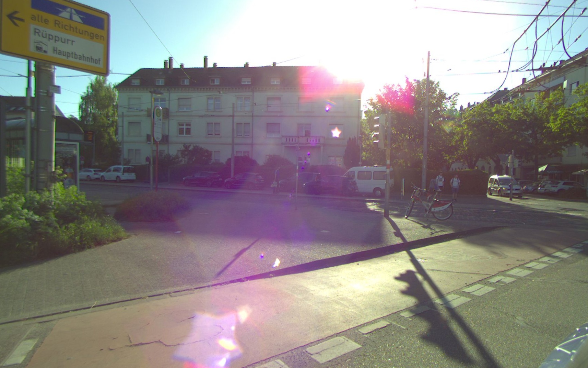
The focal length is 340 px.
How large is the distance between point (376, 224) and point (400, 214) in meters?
2.79

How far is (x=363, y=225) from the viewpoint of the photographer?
9.07 metres

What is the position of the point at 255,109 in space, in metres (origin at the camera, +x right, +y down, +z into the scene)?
(-5.48, -10.16, 47.95)

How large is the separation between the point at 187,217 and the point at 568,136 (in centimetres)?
3823

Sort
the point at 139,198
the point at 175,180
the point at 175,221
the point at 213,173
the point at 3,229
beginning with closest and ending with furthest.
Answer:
the point at 3,229 < the point at 175,221 < the point at 139,198 < the point at 213,173 < the point at 175,180

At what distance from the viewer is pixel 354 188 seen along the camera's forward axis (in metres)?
22.9

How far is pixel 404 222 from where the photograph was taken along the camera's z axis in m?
9.64

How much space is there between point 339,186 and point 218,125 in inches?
1206

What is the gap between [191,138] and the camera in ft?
162

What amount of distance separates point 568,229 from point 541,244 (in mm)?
3276

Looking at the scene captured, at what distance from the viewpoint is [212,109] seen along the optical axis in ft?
161

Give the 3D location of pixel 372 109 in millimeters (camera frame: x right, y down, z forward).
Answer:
(7522, -6895, 32556)

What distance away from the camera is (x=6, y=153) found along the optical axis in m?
6.00

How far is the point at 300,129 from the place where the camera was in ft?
156

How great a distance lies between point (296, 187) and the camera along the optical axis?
27.9 m

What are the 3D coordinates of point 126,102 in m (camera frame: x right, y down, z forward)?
(-24.90, -11.62, 50.35)

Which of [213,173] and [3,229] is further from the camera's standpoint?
[213,173]

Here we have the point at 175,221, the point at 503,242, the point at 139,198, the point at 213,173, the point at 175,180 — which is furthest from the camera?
the point at 175,180

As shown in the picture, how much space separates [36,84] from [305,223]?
253 inches

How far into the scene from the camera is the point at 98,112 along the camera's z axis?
5198cm

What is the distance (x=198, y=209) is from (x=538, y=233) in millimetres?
9824

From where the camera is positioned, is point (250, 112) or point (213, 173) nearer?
point (213, 173)

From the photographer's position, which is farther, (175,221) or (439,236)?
(175,221)
